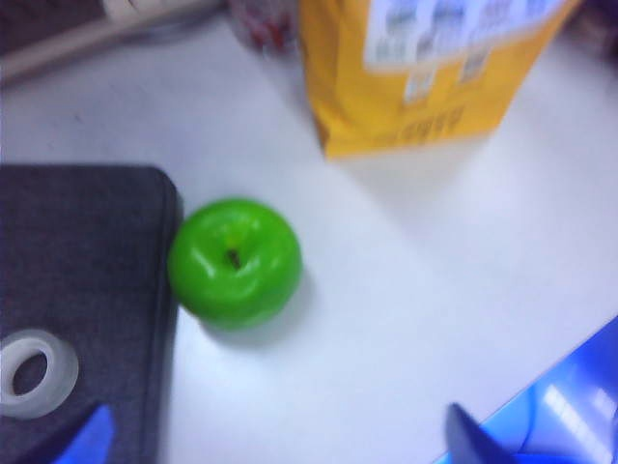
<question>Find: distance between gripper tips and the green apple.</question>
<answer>about 15 cm</answer>
